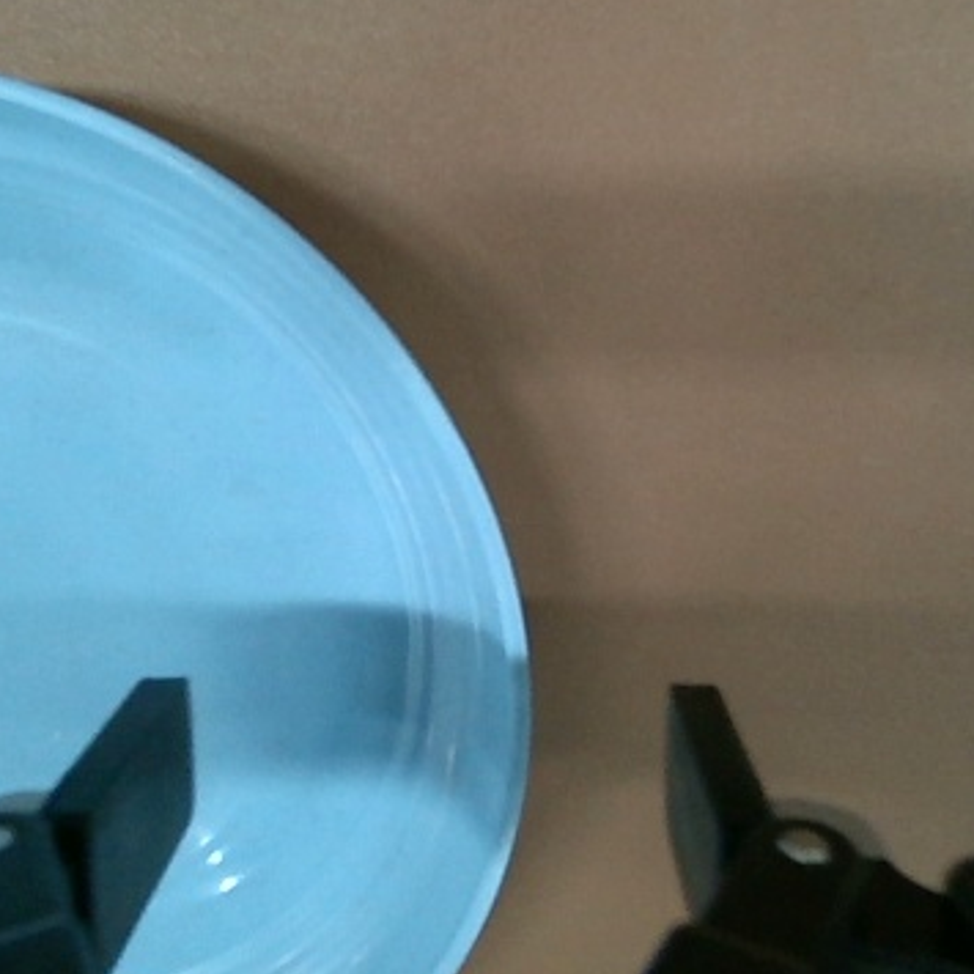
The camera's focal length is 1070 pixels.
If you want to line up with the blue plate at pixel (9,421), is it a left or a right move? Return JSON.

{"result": "left"}

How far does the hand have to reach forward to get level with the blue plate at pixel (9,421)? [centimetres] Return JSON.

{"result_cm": 1.9}

